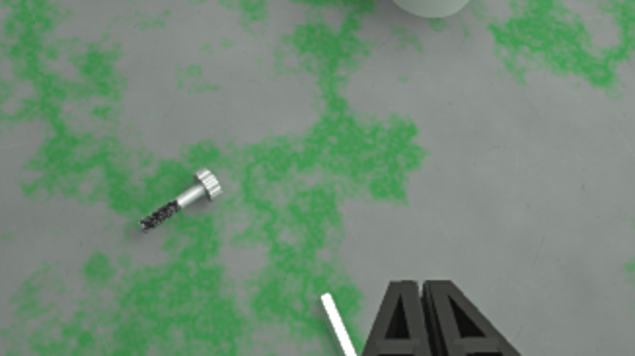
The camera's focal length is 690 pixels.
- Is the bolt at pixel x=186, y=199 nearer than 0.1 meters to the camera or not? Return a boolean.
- False
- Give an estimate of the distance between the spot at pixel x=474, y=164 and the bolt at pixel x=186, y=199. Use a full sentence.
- The distance of the spot at pixel x=474, y=164 from the bolt at pixel x=186, y=199 is about 0.140 meters.
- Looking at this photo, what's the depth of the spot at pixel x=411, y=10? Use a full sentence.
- The spot at pixel x=411, y=10 is at a depth of 0.361 meters.
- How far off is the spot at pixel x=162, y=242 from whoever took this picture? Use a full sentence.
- Seen from the camera, the spot at pixel x=162, y=242 lies at a depth of 0.296 meters.
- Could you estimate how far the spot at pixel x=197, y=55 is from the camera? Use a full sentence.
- The spot at pixel x=197, y=55 appears at a camera distance of 0.331 meters.
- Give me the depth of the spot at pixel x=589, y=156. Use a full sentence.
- Relative to the camera, the spot at pixel x=589, y=156 sits at a depth of 0.351 meters.
